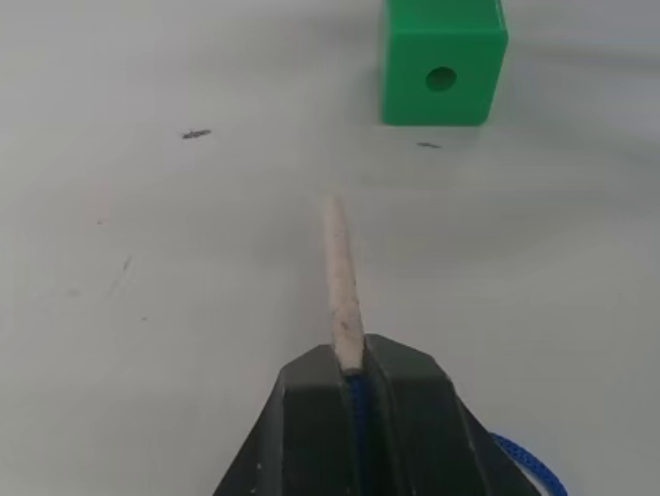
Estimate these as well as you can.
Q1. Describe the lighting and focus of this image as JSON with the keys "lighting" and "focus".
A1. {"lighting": "soft and even", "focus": "slightly soft"}

Q2. In terms of distance to the camera, which is greater: the spot at pixel (555, 493) or the spot at pixel (454, 106)?
A2. The spot at pixel (454, 106) sits farther back.

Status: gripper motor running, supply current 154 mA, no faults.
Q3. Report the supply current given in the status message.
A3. 154 mA

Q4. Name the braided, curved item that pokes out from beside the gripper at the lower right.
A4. a blue cord

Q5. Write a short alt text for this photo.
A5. Dark gripper holding a lace tip near a green block

